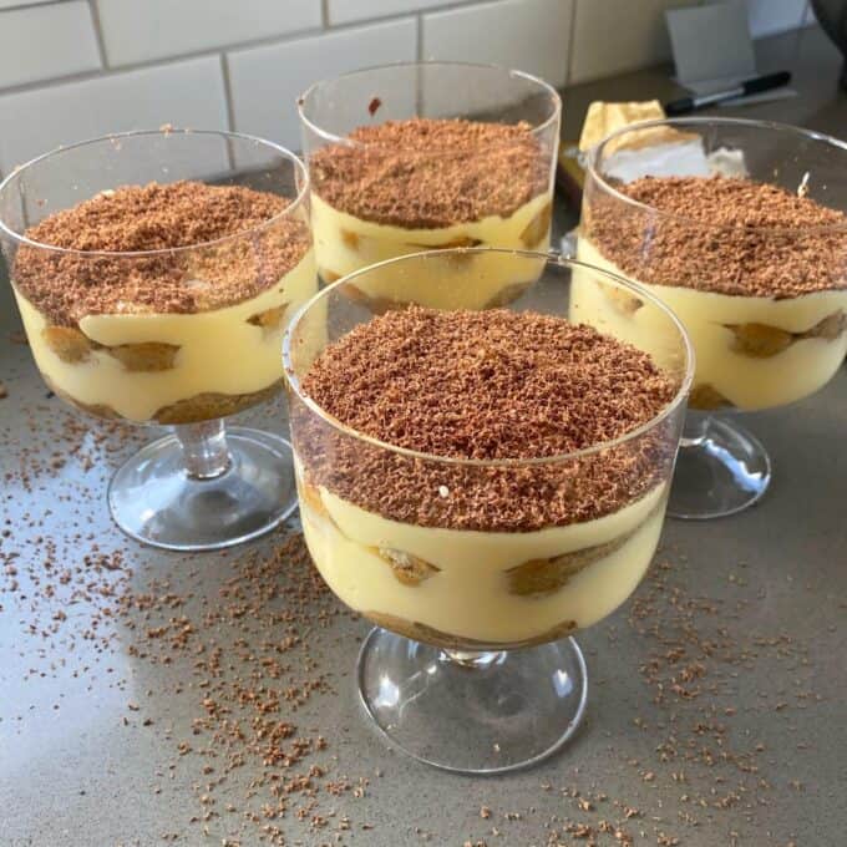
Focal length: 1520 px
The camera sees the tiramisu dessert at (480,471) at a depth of 0.365 m.
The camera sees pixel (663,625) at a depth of 0.475 m.
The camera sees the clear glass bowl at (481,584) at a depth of 0.382 m.
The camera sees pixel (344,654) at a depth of 0.467 m.
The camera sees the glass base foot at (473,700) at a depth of 0.461 m.
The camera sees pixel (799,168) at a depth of 0.540 m.
